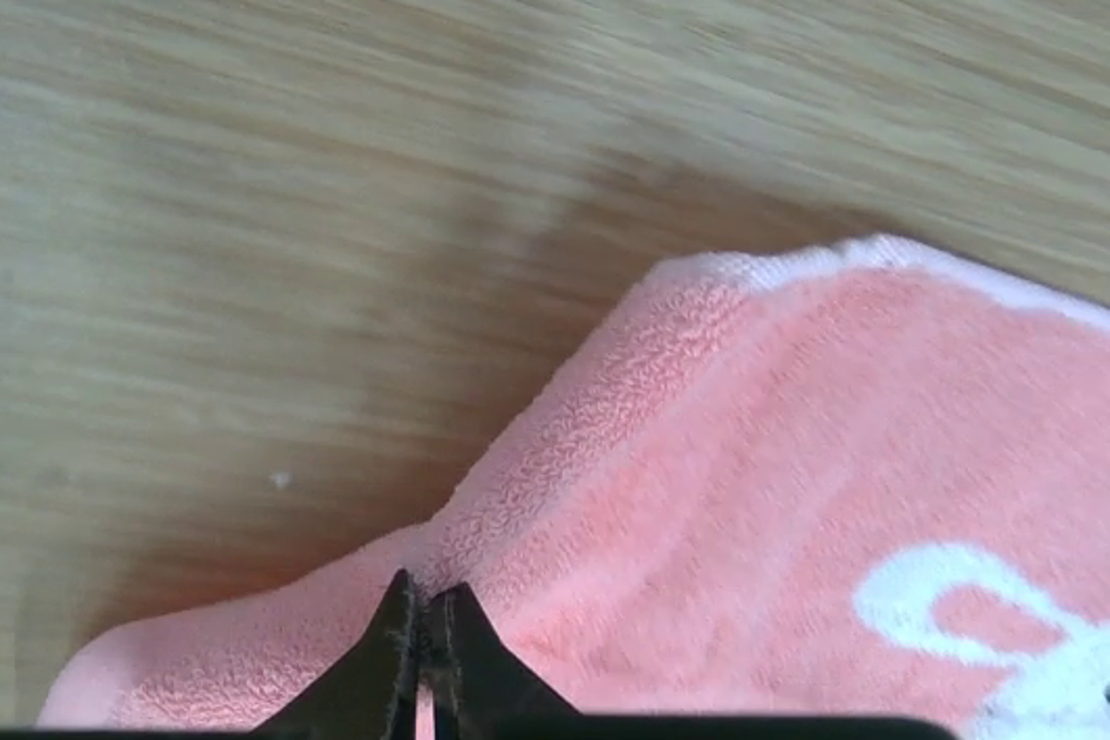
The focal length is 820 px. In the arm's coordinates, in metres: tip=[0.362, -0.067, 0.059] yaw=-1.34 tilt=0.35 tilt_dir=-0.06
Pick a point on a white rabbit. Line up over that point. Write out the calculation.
White rabbit: at (1042, 734)
Going straight down, the gripper lands at: (416, 480)
Offset right in the picture ~ 0.195 m
Offset up in the picture ~ -0.102 m
Picture right, in the arm's axes = (cos(yaw), sin(yaw)) = (cos(-1.34), sin(-1.34)) = (0.229, -0.973)
Picture up, in the arm's axes = (-sin(yaw), cos(yaw)) = (0.973, 0.229)
Move = offset right * picture right + offset up * picture up = 0.195 * (0.229, -0.973) + (-0.102) * (0.973, 0.229) = (-0.055, -0.213) m
Goal = tip + move = (0.362, -0.067) + (-0.055, -0.213) = (0.307, -0.280) m
Length of the move = sqrt((-0.055)**2 + (-0.213)**2) = 0.220 m
Lined up to begin with (within 0.02 m)? 0.220 >= 0.02, so no
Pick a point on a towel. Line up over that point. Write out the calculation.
Towel: at (814, 486)
Going straight down, the gripper lands at: (416, 480)
Offset right in the picture ~ 0.092 m
Offset up in the picture ~ -0.003 m
Picture right, in the arm's axes = (cos(yaw), sin(yaw)) = (cos(-1.34), sin(-1.34)) = (0.229, -0.973)
Picture up, in the arm's axes = (-sin(yaw), cos(yaw)) = (0.973, 0.229)
Move = offset right * picture right + offset up * picture up = 0.092 * (0.229, -0.973) + (-0.003) * (0.973, 0.229) = (0.018, -0.090) m
Goal = tip + move = (0.362, -0.067) + (0.018, -0.090) = (0.380, -0.157) m
Length of the move = sqrt(0.018**2 + (-0.090)**2) = 0.092 m
Lined up to begin with (within 0.02 m)? 0.092 >= 0.02, so no
